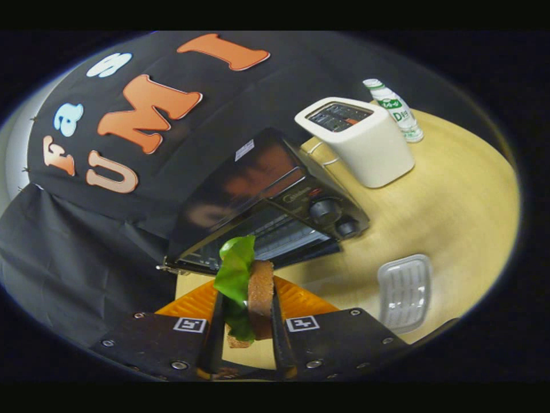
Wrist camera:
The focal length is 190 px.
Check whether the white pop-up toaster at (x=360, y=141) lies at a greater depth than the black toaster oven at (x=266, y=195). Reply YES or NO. YES.
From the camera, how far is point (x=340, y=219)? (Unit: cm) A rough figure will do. 23 cm.
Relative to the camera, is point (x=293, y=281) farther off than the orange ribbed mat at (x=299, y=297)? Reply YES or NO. YES.
